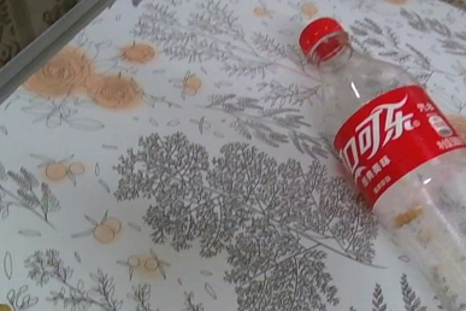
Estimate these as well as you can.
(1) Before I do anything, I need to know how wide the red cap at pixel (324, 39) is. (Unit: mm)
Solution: Something like 29 mm.
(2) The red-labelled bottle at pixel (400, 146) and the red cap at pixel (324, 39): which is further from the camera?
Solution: Farther: the red cap
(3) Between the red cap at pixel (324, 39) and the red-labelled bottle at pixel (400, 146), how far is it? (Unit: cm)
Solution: Looks like 9.6 cm.
